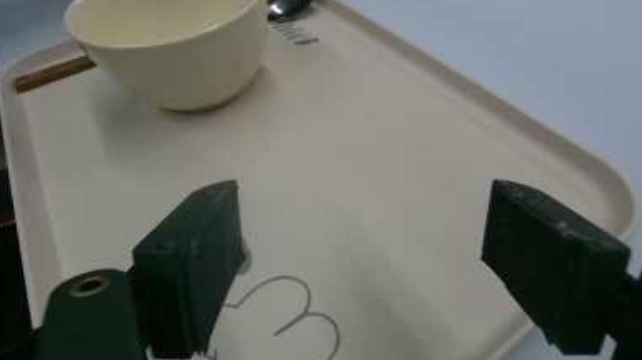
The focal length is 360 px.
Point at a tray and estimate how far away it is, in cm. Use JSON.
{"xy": [364, 142], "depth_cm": 22.3}
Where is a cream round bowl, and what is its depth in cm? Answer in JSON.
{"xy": [175, 42], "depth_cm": 18.7}
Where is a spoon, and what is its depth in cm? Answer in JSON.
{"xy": [287, 9], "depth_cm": 31.7}
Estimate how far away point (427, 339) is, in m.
0.150
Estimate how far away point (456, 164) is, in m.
0.207
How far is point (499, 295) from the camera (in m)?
0.159
